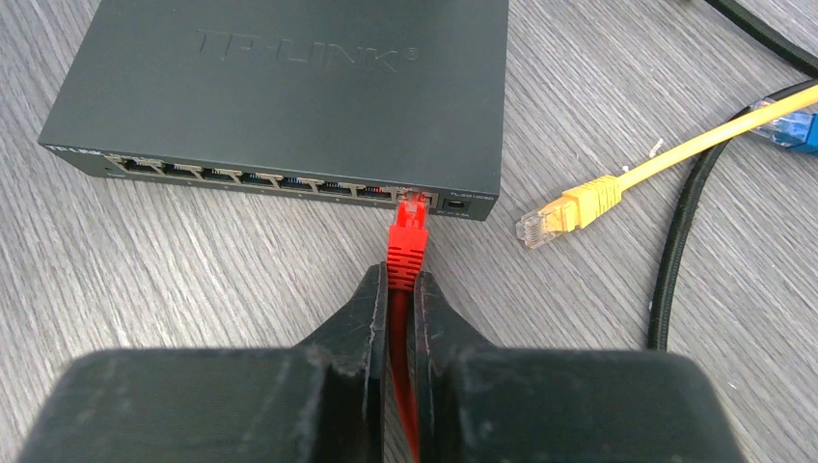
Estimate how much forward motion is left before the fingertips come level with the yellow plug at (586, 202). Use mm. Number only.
24
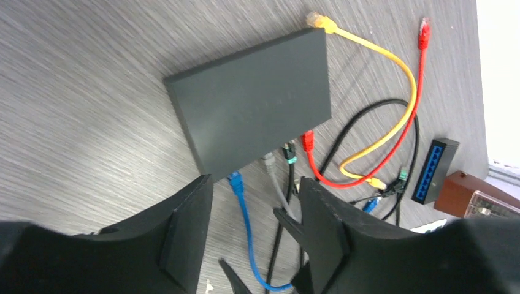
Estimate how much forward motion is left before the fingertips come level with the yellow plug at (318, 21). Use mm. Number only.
191
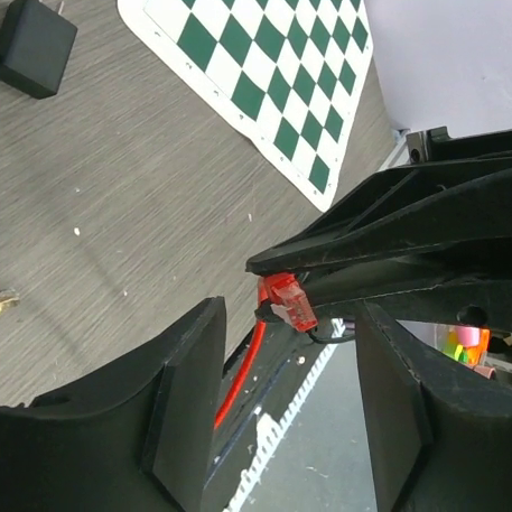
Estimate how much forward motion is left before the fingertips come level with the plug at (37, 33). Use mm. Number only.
205
